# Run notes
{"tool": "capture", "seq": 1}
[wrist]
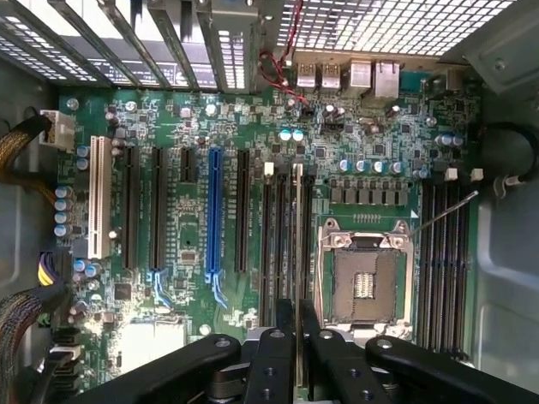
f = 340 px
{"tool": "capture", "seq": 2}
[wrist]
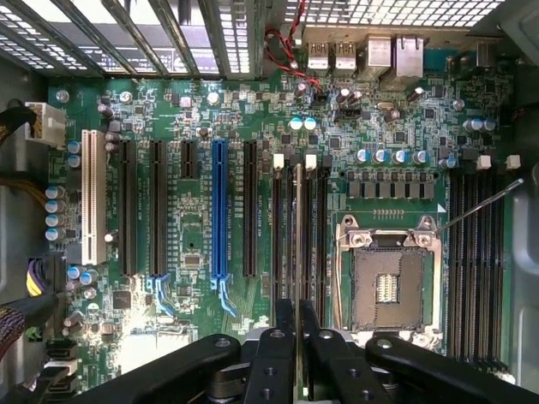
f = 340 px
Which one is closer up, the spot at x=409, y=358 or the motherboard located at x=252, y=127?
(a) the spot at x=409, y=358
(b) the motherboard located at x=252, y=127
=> a
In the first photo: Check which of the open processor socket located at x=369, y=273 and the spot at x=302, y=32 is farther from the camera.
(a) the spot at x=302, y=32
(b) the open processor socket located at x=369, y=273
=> b
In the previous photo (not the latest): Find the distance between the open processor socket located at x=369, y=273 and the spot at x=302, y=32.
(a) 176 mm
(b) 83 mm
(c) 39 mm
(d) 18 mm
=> a
